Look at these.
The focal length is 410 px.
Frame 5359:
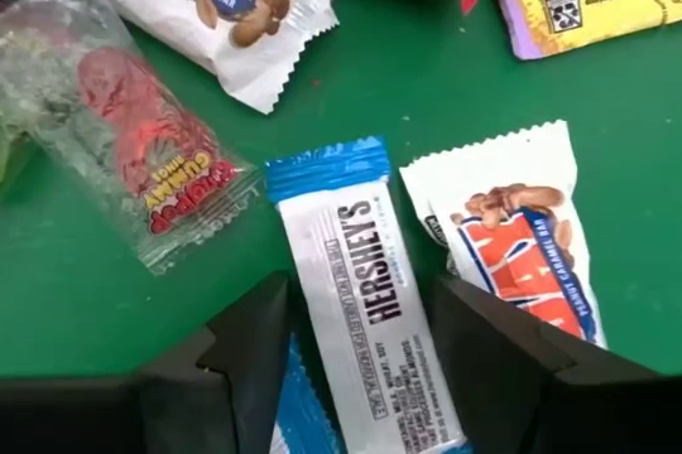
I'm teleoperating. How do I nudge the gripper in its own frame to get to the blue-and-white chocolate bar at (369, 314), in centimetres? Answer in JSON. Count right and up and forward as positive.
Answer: {"right_cm": 0.3, "up_cm": -0.1, "forward_cm": -0.8}
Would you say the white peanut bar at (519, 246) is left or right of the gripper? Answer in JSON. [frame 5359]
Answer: {"value": "right"}
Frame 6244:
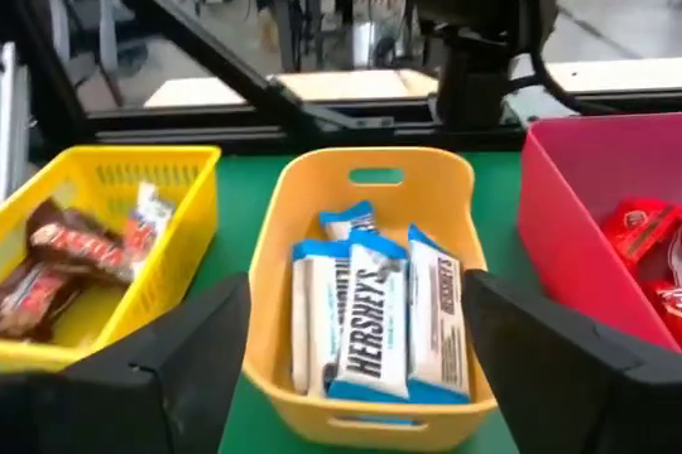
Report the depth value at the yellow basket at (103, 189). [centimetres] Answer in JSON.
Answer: {"value_cm": 28.4}
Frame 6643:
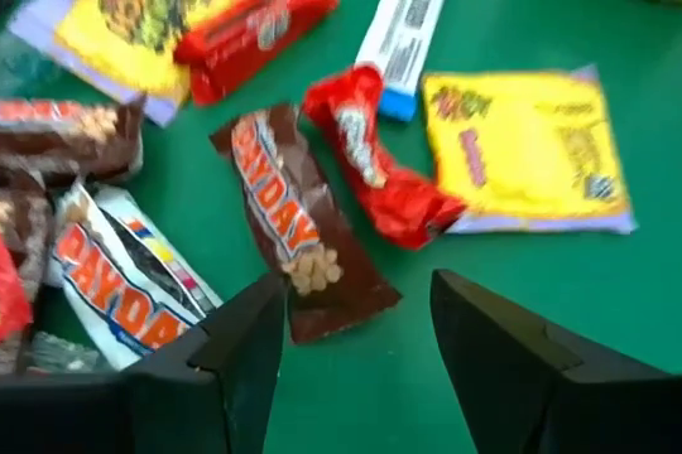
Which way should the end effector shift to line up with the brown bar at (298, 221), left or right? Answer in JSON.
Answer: {"value": "left"}
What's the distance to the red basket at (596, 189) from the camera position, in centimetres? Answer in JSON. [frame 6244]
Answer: {"value_cm": 26.1}
